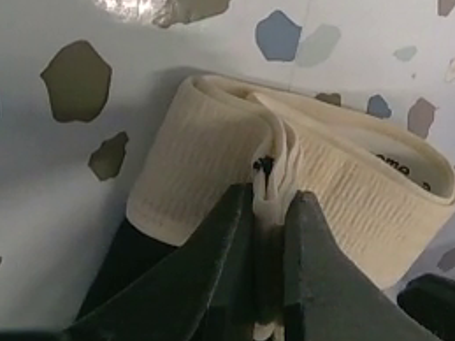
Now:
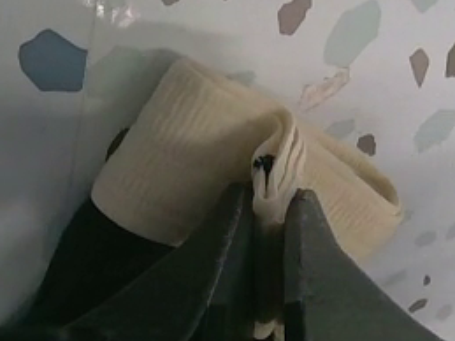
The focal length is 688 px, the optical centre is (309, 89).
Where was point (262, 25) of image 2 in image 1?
[426, 8]
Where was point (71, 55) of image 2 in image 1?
[290, 31]
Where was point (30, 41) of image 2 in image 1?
[265, 19]
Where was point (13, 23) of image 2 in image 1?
[255, 5]
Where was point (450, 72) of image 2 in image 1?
out of view
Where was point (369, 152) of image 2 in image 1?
out of view
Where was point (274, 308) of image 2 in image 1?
on the gripper
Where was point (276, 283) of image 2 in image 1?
on the gripper
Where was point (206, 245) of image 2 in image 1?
on the gripper
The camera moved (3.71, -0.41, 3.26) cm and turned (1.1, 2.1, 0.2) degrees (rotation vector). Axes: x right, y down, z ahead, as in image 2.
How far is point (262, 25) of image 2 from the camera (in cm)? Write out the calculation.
In image 1: (426, 8)
Lens distortion: small
Corrected for the turn = (426, 8) rotated by (-1.1, -2.1, -0.2) degrees = (400, 21)
Parallax in x = 400 − 262 = 138 px
Pixels from centre = 400 − 309 = 91 px
Depth = (focal length × move right − pixels from centre × move ahead) ÷ parallax = (688 × 3.71 − 91 × 3.26) ÷ 138 = (2552.48 − 296.66) ÷ 138 = 2255.82 ÷ 138 = 16.3 cm
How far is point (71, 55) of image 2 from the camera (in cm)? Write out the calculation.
In image 1: (290, 31)
Lens distortion: small
Corrected for the turn = (290, 31) rotated by (-1.1, -2.1, -0.2) degrees = (265, 44)
Parallax in x = 265 − 71 = 194 px
Pixels from centre = 265 − 309 = -44 px
Depth = (focal length × move right − pixels from centre × move ahead) ÷ parallax = (688 × 3.71 − (-44) × 3.26) ÷ 194 = (2552.48 − (-143.44)) ÷ 194 = 2695.92 ÷ 194 = 13.9 cm
